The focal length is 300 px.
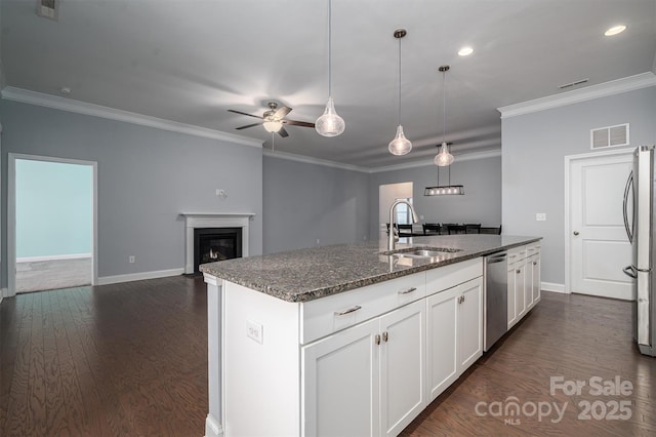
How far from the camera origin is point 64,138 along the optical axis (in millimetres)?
4363

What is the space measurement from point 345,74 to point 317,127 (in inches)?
47.2

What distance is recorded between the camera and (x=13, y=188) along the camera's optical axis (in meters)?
4.04

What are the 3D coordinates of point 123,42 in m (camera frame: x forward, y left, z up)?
(2.85, 1.96, 1.68)

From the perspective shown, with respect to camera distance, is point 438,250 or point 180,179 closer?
point 438,250

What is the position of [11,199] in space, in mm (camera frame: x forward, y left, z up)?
(4008, 4254, 255)

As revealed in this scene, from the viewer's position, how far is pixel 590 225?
407 cm

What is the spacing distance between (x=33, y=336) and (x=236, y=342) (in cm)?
279

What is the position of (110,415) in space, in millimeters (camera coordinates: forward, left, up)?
(1673, 1223, -1108)

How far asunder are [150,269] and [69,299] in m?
1.24

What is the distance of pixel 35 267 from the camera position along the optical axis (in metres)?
6.43

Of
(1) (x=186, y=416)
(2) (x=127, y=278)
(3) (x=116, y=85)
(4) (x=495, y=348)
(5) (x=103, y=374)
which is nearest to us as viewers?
(1) (x=186, y=416)

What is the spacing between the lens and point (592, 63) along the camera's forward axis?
3299mm

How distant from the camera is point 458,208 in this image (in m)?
8.11

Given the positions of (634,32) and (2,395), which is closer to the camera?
(2,395)

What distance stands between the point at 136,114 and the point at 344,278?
523 cm

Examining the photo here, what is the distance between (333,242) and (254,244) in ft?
9.74

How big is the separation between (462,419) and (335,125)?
2263 millimetres

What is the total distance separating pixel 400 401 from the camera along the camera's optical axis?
4.72ft

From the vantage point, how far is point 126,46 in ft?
9.59

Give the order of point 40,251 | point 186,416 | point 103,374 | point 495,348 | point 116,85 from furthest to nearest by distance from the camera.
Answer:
point 40,251, point 116,85, point 495,348, point 103,374, point 186,416

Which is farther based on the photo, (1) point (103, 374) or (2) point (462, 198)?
(2) point (462, 198)

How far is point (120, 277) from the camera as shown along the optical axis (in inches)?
191
